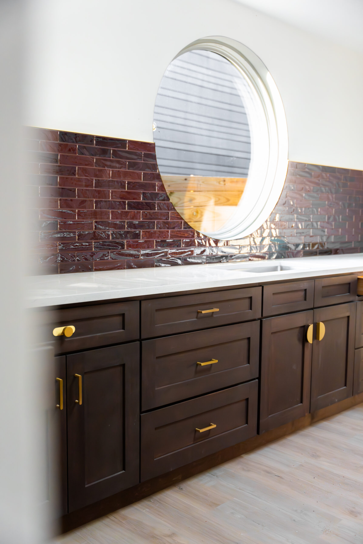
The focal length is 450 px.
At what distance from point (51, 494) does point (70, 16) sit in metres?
2.26

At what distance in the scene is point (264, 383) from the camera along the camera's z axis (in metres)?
2.29

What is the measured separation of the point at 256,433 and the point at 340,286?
100 centimetres

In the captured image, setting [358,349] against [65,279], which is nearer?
[65,279]

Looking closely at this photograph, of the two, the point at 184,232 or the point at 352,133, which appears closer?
the point at 184,232

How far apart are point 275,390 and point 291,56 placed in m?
2.30

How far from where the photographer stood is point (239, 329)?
2141mm

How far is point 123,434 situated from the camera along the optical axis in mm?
1738

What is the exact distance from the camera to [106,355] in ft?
5.41

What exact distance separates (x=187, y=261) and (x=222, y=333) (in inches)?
28.4

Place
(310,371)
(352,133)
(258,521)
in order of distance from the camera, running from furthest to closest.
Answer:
(352,133) > (310,371) > (258,521)

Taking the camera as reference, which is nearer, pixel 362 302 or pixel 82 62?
pixel 82 62

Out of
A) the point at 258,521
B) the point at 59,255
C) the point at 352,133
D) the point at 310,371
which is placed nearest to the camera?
the point at 258,521

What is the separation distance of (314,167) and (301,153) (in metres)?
0.20

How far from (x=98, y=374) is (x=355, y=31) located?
9.22 feet

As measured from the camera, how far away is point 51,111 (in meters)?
2.03

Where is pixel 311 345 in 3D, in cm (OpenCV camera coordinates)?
(72, 41, 252)

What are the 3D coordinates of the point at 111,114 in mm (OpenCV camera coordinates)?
(-346, -787, 2256)

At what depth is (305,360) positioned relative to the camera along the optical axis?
250 centimetres

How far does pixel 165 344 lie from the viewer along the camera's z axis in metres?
1.84

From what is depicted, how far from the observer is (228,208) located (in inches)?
126

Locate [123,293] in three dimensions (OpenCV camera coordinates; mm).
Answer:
(-213, 79, 1666)

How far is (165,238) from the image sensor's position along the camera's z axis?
8.38 feet
